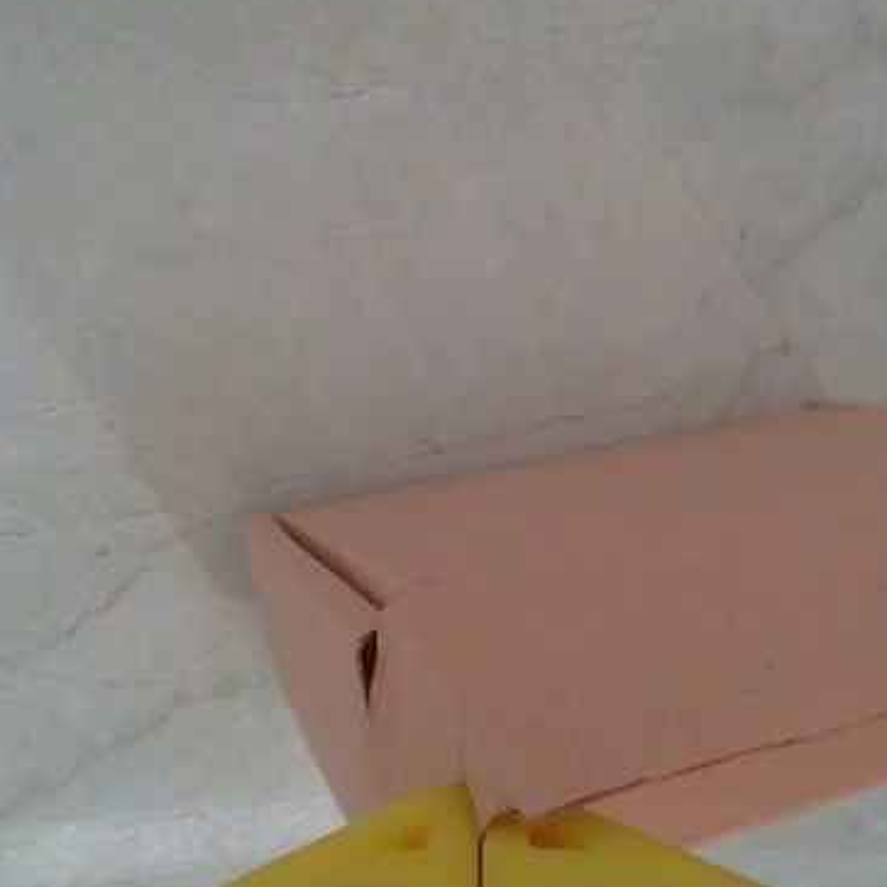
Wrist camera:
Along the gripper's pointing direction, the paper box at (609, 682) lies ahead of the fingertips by 0.8 cm.
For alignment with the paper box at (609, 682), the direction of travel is right.
